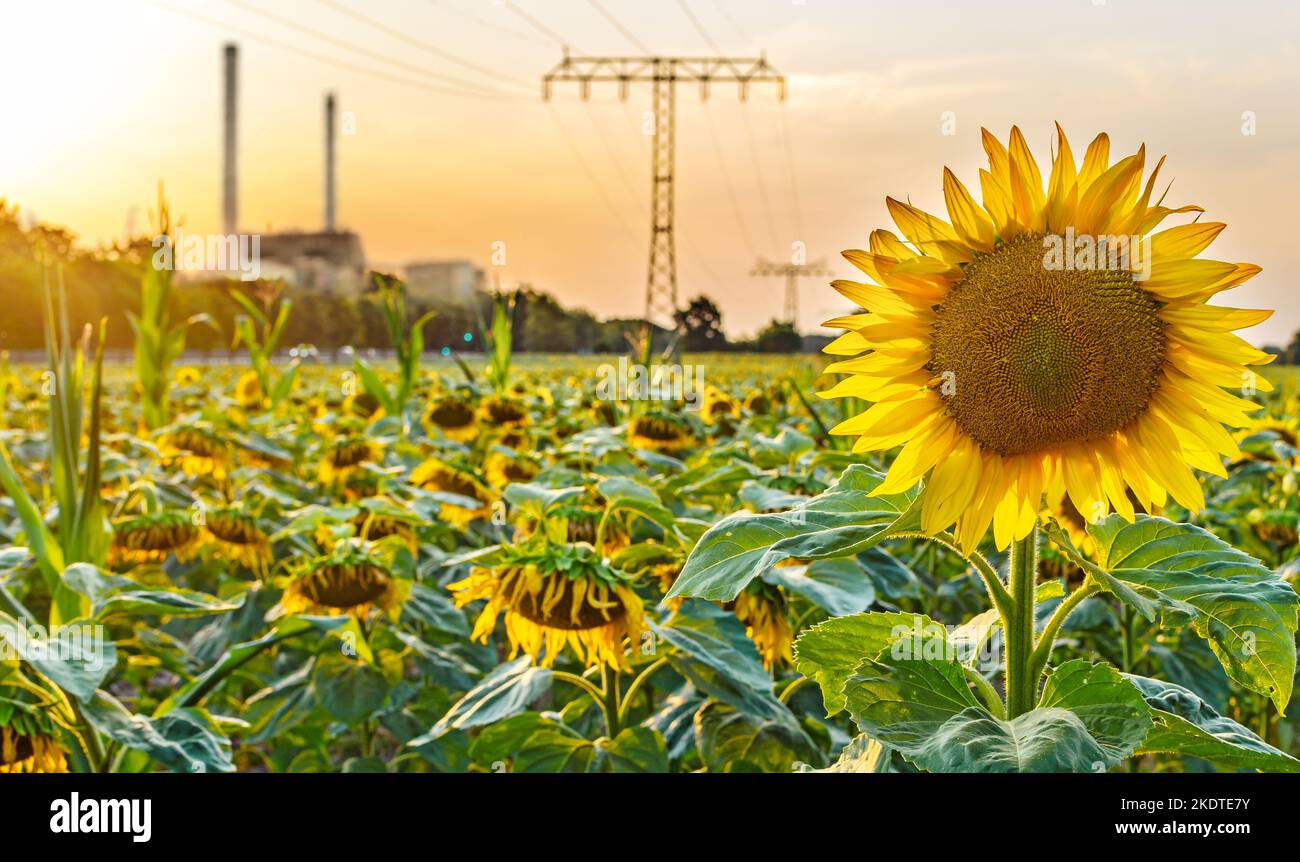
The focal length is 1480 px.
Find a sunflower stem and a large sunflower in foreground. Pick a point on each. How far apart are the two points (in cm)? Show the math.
Sunflower stem: at (1021, 627), depth ~ 90.1 cm
Large sunflower in foreground: at (1045, 345), depth ~ 85.3 cm
Gap in the image plane ~ 17.0 cm
Depth gap = 90.1 - 85.3 = 4.8 cm
Straight-line distance = sqrt(gap in the image plane**2 + depth gap**2) = sqrt(17.0**2 + 4.8**2) = 17.7 cm
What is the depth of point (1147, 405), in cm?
90.9
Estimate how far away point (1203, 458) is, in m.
0.90
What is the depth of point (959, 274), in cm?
88.5
